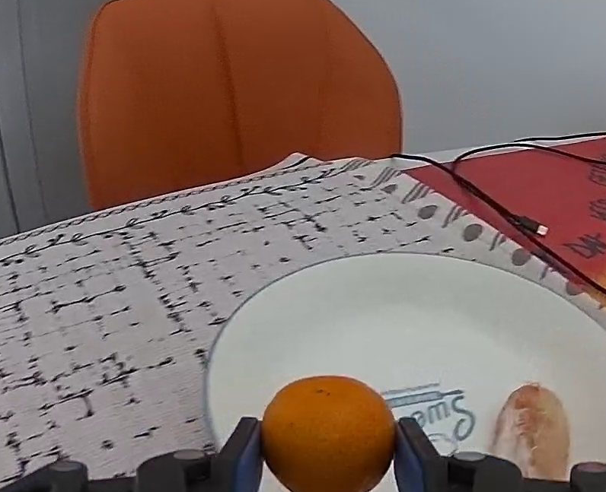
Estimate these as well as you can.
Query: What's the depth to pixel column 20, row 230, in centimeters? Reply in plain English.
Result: Estimated at 155.1 cm.
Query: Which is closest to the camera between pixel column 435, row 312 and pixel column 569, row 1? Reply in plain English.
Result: The nearer one is pixel column 435, row 312.
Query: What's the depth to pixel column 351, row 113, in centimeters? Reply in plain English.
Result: Pixel column 351, row 113 sits about 80.4 cm away.
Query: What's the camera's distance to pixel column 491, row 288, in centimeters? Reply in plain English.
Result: I'd say 30.9 cm.
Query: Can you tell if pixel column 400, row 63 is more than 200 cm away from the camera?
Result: nope
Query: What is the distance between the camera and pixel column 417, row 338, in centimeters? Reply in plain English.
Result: Somewhere near 30.3 cm.
